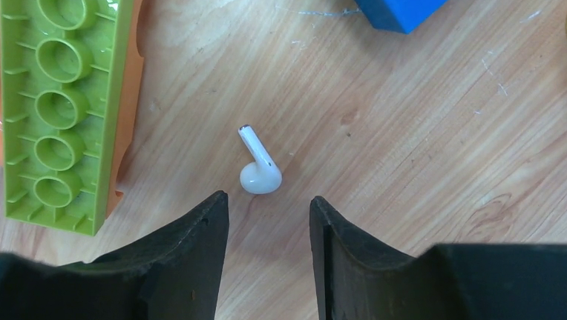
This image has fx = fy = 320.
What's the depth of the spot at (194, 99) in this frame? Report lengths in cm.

Estimated at 13.5 cm.

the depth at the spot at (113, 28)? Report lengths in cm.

About 9.6 cm from the camera.

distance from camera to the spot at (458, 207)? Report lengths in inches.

I'd say 6.6 in.

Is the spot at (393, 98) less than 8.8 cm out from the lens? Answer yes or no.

no

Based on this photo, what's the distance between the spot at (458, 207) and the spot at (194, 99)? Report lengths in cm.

I get 14.3 cm.

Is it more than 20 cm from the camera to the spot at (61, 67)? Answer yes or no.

no

